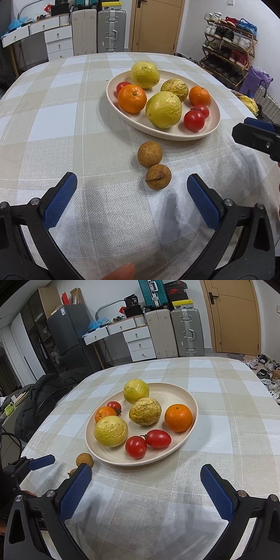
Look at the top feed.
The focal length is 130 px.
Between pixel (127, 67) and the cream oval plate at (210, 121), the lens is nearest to the cream oval plate at (210, 121).
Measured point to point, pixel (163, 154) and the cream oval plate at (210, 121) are 5 inches apart.
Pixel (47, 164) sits 6 inches from the camera.
